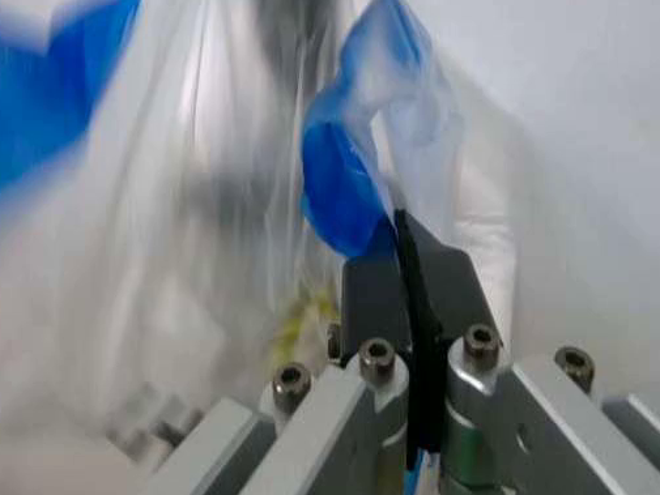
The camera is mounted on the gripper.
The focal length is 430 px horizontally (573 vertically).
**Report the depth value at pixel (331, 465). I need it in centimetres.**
6.8cm

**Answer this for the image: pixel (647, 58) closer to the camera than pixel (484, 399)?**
No

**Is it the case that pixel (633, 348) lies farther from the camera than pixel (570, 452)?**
Yes

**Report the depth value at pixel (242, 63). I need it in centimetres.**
29.0cm

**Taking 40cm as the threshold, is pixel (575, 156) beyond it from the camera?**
No

